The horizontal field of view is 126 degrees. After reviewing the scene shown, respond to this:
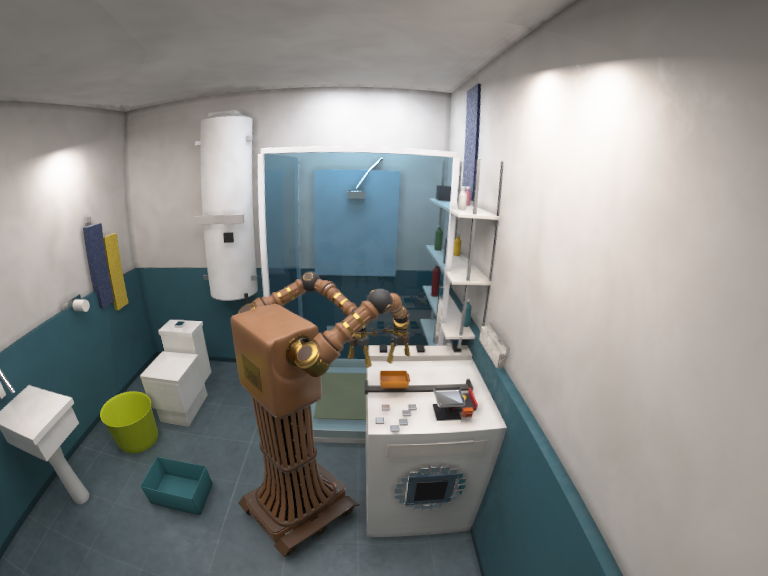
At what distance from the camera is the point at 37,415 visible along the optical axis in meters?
1.149

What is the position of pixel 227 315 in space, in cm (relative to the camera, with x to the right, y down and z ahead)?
(-149.5, 26.3, 311.3)

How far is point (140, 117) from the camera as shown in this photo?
7.924 feet

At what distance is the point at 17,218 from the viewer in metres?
1.354

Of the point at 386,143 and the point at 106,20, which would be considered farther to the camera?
the point at 386,143

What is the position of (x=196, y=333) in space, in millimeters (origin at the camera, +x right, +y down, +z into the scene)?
(-1523, 370, 2552)

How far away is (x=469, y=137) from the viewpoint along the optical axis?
2.075 m

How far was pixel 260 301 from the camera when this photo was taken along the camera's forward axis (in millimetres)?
1494

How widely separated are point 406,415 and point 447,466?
31.6 centimetres

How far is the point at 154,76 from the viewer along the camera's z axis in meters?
1.615

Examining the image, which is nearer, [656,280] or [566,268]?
[656,280]

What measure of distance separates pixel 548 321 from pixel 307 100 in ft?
8.019

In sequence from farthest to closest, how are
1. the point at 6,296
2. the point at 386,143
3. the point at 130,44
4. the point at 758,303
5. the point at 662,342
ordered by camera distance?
the point at 386,143 > the point at 6,296 > the point at 130,44 > the point at 662,342 > the point at 758,303

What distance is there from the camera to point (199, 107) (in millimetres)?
2455

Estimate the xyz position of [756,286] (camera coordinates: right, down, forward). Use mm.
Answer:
(654, -3, 364)

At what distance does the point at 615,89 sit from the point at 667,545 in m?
1.164

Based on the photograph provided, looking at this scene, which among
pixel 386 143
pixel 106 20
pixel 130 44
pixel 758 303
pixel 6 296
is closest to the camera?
pixel 758 303

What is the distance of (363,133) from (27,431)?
10.073 ft

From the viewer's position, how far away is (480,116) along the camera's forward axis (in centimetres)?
189.2

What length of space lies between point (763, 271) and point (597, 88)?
724 mm

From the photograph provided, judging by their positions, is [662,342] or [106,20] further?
[106,20]

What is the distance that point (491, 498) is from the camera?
56.56 inches

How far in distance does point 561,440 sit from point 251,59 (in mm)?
2403
